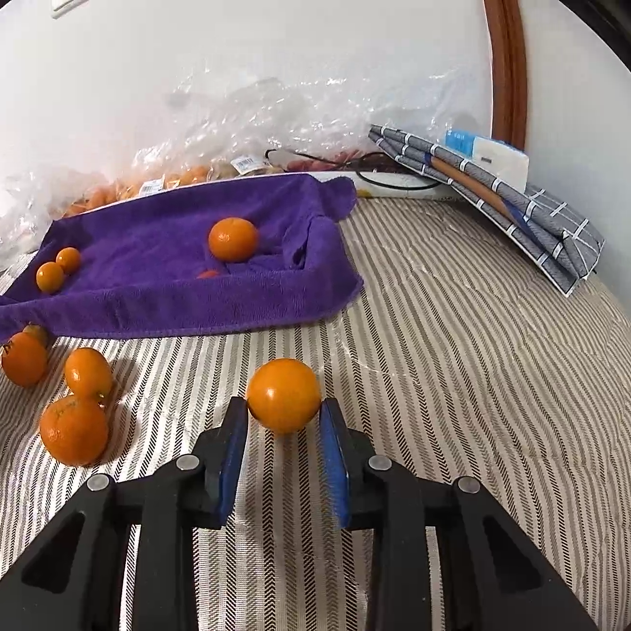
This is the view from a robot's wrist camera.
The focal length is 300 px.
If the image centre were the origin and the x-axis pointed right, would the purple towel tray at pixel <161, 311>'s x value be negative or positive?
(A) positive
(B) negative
(B) negative
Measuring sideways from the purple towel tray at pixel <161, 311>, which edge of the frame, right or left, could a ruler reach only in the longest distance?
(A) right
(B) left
(A) right
